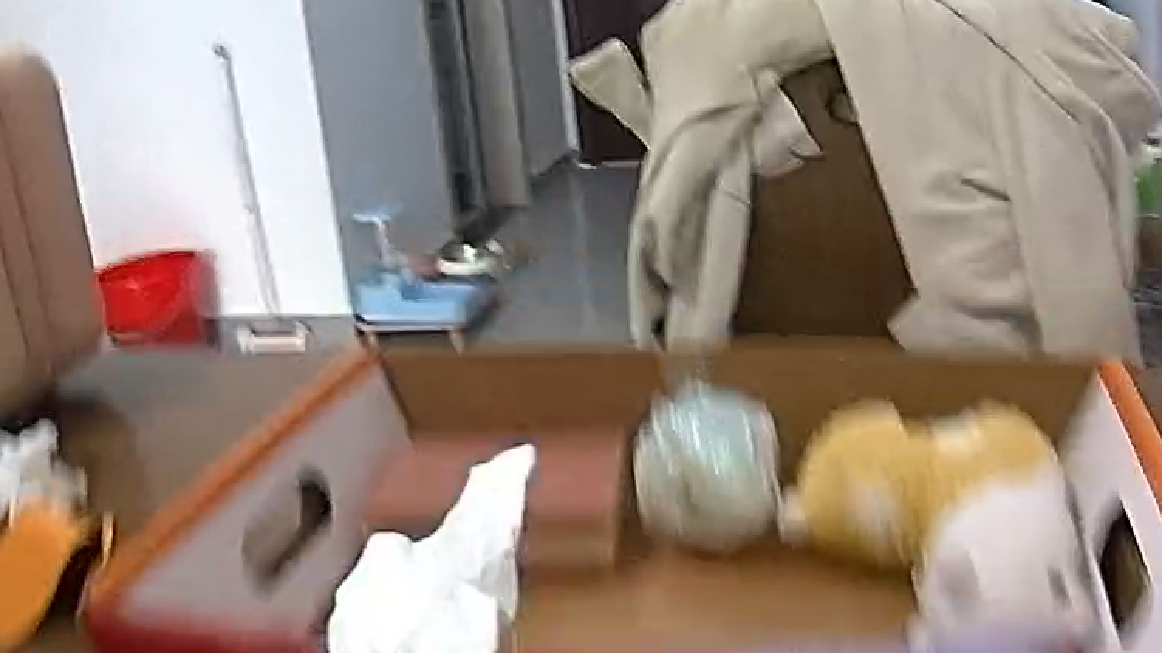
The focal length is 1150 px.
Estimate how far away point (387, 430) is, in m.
0.512
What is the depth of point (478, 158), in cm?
405.5
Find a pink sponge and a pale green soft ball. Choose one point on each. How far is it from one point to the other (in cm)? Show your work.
Pink sponge: pixel (573, 480), depth ≈ 45.5 cm
Pale green soft ball: pixel (706, 447), depth ≈ 42.3 cm
Gap across the image ≈ 4.9 cm
Depth gap = 45.5 - 42.3 = 3.2 cm
Straight-line distance = √(gap across the image² + depth gap²) = √(4.9² + 3.2²) = 5.9 cm
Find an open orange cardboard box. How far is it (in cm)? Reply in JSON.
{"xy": [195, 556], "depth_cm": 38.5}
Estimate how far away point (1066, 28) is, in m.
0.905
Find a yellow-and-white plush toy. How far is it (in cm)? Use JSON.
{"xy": [938, 502], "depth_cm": 38.0}
